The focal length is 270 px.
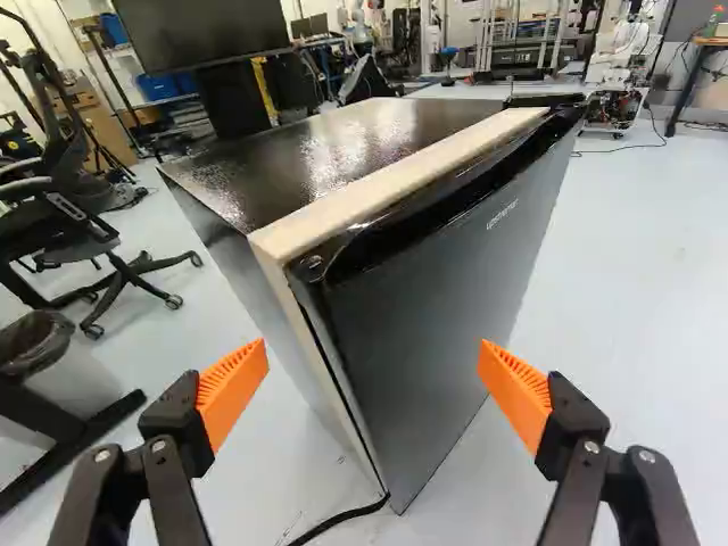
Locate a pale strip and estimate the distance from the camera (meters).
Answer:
[375, 193], 0.225 meters

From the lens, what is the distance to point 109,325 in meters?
1.325

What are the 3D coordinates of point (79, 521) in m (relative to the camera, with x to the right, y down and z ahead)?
(-0.088, 0.071, 0.075)

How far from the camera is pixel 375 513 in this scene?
2.229 feet

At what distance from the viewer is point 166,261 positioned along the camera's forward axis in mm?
1504

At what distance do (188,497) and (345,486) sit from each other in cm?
79.7

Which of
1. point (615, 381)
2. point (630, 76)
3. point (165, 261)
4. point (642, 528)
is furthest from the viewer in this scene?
point (630, 76)

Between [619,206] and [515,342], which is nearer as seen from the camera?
[515,342]

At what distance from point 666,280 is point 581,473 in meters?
1.605

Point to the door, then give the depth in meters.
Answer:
[455, 295], 0.298 meters

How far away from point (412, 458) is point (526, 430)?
443mm

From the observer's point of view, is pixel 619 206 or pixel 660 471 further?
pixel 619 206

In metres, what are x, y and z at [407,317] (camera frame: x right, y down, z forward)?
(0.030, 0.030, 0.246)

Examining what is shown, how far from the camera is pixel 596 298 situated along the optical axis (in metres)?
1.127

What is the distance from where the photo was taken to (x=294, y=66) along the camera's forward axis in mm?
3556

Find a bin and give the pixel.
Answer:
(57, 358)

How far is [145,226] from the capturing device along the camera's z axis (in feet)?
7.136

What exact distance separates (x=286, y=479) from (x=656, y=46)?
393.8 centimetres

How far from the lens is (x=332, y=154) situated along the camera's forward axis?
318mm

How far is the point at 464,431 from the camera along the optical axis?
800mm
